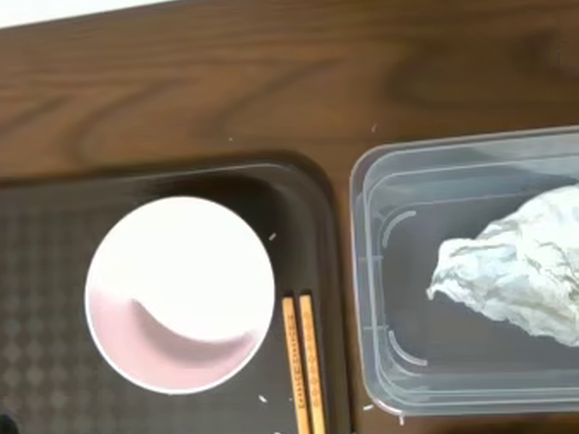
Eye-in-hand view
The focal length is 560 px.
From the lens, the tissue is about 0.33 meters away.
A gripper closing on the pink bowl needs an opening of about 0.12 meters.
